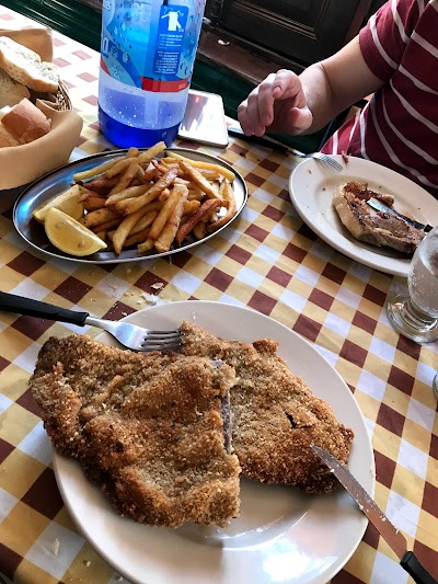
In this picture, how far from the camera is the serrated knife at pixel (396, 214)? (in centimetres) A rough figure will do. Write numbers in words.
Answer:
ninety-four centimetres
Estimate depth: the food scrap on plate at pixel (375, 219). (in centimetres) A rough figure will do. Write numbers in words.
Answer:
ninety-one centimetres
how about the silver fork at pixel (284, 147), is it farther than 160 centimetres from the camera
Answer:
nope
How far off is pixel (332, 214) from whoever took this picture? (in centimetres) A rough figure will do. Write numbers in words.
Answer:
ninety-four centimetres
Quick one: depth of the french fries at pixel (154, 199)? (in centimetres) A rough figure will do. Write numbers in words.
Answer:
eighty-three centimetres
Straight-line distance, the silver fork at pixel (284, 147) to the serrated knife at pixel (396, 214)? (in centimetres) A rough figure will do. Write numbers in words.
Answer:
nineteen centimetres
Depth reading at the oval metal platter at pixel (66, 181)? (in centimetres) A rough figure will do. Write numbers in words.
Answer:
eighty-five centimetres
